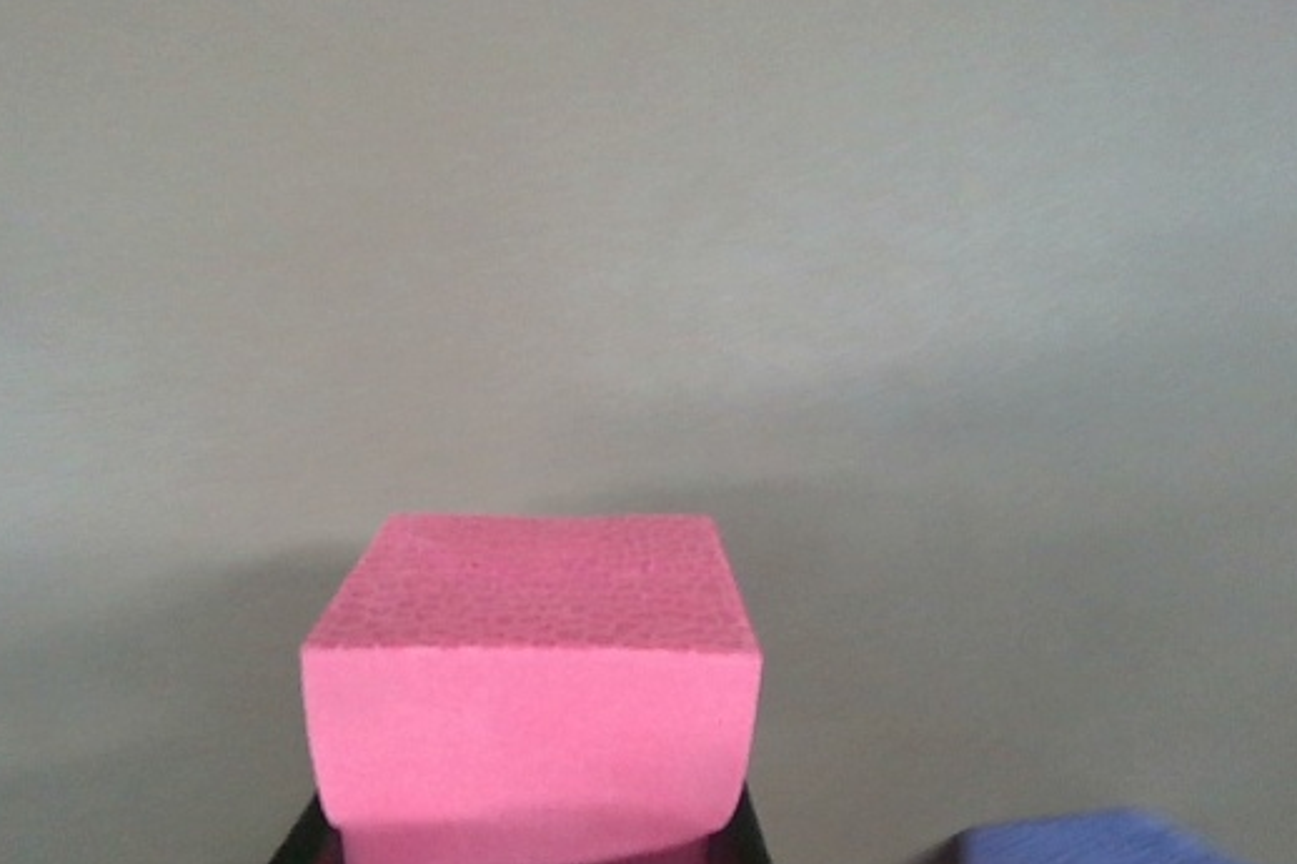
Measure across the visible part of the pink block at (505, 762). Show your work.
Real size ≈ 5.7 cm
Edges: (314, 762), (744, 762)
Apparent size = 744 − 314 = 430 px
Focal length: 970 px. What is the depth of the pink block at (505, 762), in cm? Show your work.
Distance from the camera = focal length × real size / apparent size = 970 × 5.7 / 430 = 12.9 cm
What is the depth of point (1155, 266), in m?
0.290
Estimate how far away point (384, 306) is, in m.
0.252
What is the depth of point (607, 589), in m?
0.143
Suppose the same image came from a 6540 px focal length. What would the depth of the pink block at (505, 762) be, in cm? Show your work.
Distance from the camera = focal length × real size / apparent size = 6540 × 5.7 / 430 = 86.7 cm
